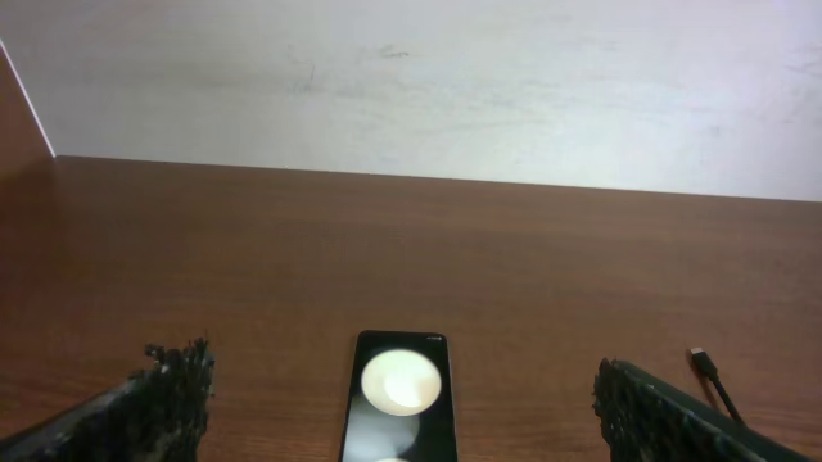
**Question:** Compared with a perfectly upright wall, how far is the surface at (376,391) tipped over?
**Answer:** 88°.

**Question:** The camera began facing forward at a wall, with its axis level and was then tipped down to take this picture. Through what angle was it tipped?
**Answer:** 31°.

